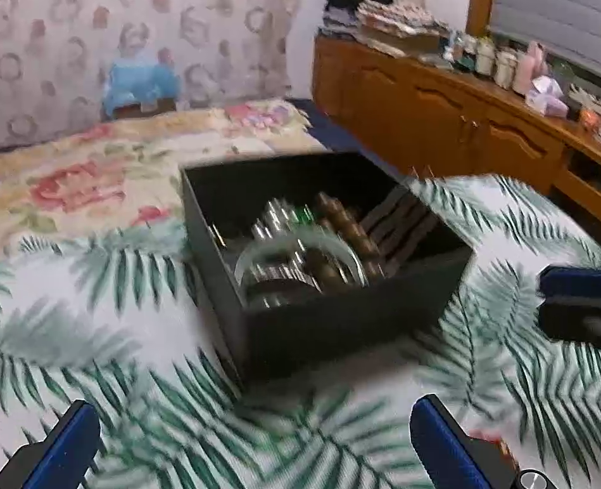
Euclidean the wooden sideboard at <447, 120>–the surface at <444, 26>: 55 centimeters
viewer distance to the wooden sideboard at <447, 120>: 142 centimeters
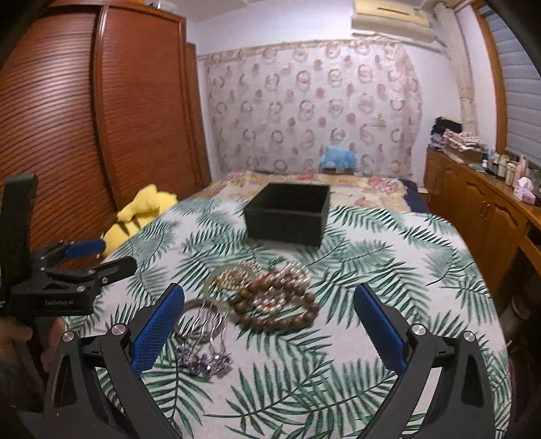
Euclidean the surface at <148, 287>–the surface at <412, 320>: 36 centimeters
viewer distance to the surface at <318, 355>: 17 centimeters
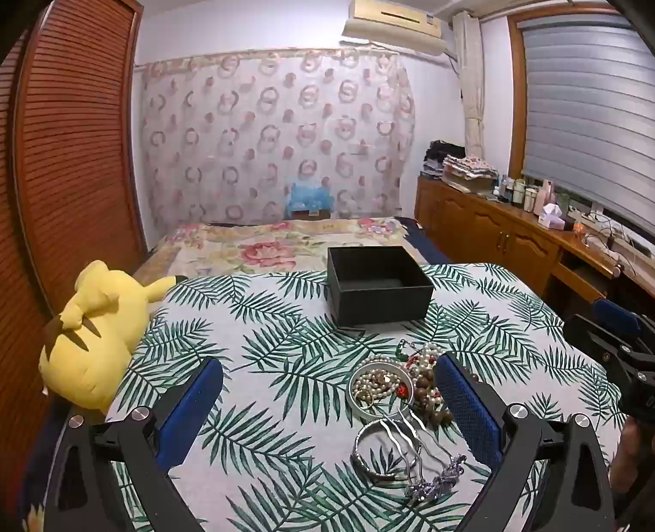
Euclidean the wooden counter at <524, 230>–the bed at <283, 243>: 131 centimeters
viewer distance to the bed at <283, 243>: 132 centimeters
